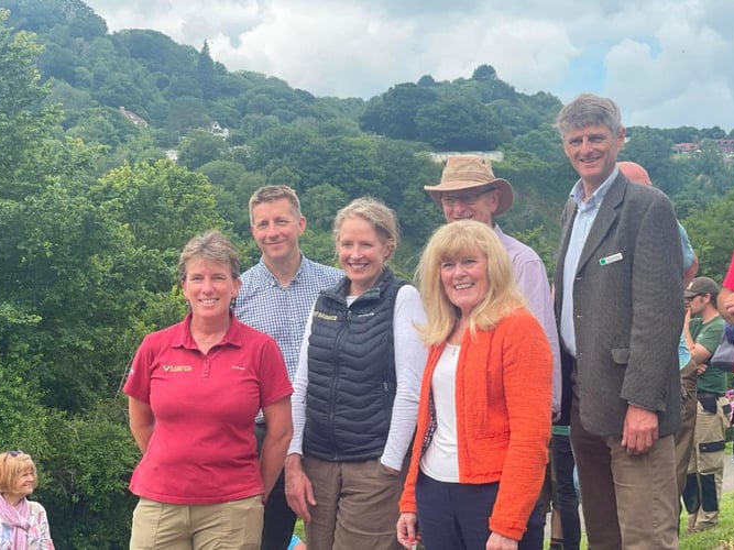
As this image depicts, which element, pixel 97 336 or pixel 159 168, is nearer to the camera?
pixel 97 336

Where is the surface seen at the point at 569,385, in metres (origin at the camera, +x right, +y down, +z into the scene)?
(0.84, 0.46, 3.55)

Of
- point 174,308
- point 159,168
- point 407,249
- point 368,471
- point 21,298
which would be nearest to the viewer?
point 368,471

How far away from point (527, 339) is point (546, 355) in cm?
8

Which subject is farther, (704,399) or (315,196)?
(315,196)

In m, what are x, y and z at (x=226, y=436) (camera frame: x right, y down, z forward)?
(-0.56, 0.64, 3.37)

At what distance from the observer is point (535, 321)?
2843 mm

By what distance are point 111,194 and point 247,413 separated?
1212 inches

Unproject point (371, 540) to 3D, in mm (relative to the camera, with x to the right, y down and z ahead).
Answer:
(18, 1085, 3469)

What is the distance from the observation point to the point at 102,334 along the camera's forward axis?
2700 centimetres

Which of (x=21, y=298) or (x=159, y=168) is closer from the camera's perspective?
(x=21, y=298)

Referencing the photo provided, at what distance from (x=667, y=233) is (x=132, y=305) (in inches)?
1051

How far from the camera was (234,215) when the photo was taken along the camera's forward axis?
66129 mm

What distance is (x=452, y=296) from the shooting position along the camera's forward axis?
2.98 metres

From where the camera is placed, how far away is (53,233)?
2545 cm

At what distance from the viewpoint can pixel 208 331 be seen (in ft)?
11.5

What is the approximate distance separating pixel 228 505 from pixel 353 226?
126cm

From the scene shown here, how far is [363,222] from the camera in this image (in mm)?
3658

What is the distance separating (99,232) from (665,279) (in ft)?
81.6

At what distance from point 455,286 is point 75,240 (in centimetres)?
2461

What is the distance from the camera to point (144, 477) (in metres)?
3.40

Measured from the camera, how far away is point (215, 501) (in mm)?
3348

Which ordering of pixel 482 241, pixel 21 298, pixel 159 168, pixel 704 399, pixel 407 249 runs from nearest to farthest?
pixel 482 241 < pixel 704 399 < pixel 21 298 < pixel 159 168 < pixel 407 249
